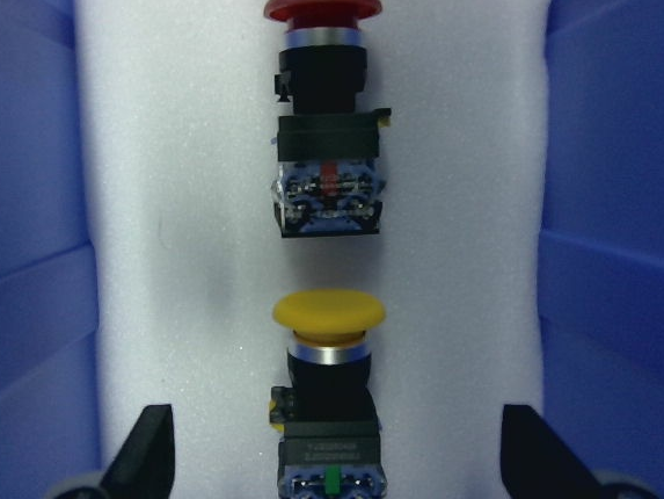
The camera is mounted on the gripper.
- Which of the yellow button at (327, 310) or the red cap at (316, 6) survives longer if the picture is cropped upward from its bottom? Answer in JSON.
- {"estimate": "the red cap"}
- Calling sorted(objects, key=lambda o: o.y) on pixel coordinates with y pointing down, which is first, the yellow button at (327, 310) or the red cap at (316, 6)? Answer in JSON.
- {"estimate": "the red cap"}
